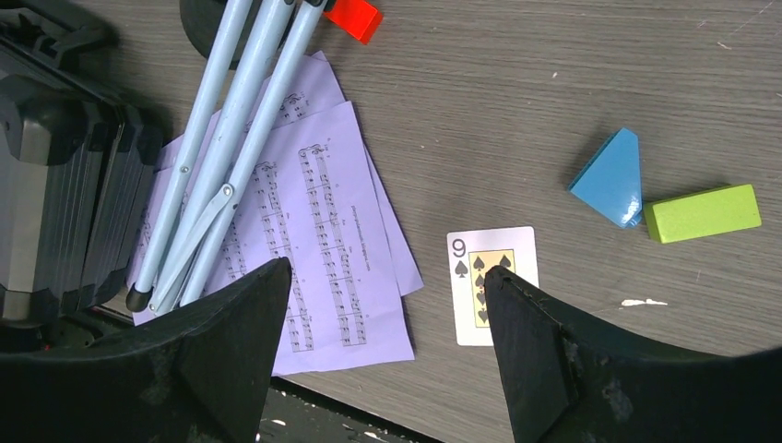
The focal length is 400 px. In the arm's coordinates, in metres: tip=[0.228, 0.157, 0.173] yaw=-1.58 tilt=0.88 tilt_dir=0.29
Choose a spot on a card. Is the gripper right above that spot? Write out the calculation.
Card: pixel (481, 249)
Where the gripper would land: (460, 233)
Offset right in the picture: about 0.016 m
Offset up in the picture: about -0.012 m
Picture right, in the arm's axes = (cos(yaw), sin(yaw)) = (cos(-1.58), sin(-1.58)) = (-0.009, -1.000)
Picture up, in the arm's axes = (-sin(yaw), cos(yaw)) = (1.000, -0.009)
Move = offset right * picture right + offset up * picture up = 0.016 * (-0.009, -1.000) + (-0.012) * (1.000, -0.009) = (-0.012, -0.016) m
New position = tip + move = (0.228, 0.157) + (-0.012, -0.016) = (0.216, 0.141) m
Distance to move = sqrt((-0.012)^2 + (-0.016)^2) = 0.02000 m
Lined up (within 0.02 m)? 0.02000 >= 0.02, so no
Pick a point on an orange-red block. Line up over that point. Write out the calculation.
Orange-red block: pixel (365, 22)
Where the gripper would land: (460, 233)
Offset right in the picture: about -0.068 m
Offset up in the picture: about 0.156 m
Picture right, in the arm's axes = (cos(yaw), sin(yaw)) = (cos(-1.58), sin(-1.58)) = (-0.009, -1.000)
Picture up, in the arm's axes = (-sin(yaw), cos(yaw)) = (1.000, -0.009)
Move = offset right * picture right + offset up * picture up = -0.068 * (-0.009, -1.000) + 0.156 * (1.000, -0.009) = (0.157, 0.067) m
New position = tip + move = (0.228, 0.157) + (0.157, 0.067) = (0.385, 0.224) m
Distance to move = sqrt(0.157^2 + 0.067^2) = 0.171 m
Already lined up (within 0.02 m)? 0.171 >= 0.02, so no
